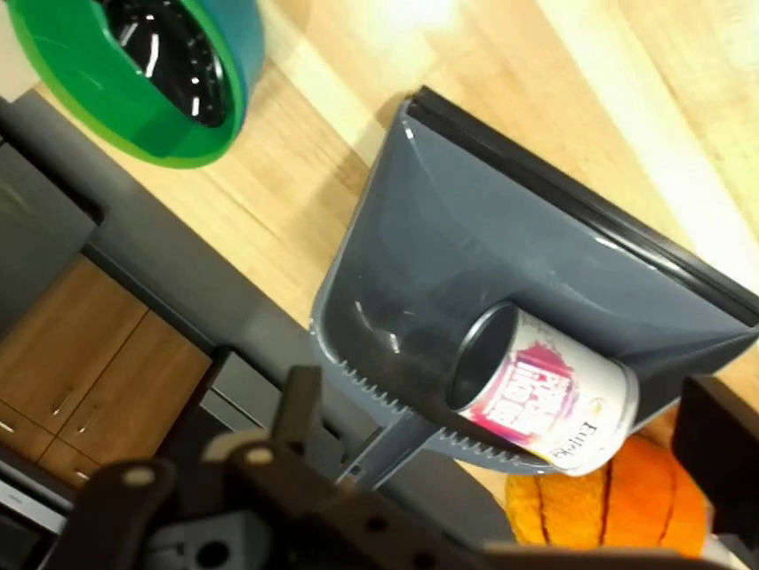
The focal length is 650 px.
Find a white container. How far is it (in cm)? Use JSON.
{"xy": [566, 401], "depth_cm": 37.7}
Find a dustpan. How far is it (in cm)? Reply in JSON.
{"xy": [480, 217], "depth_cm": 37.2}
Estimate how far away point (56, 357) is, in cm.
220.9
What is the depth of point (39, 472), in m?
2.11
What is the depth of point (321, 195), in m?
0.41
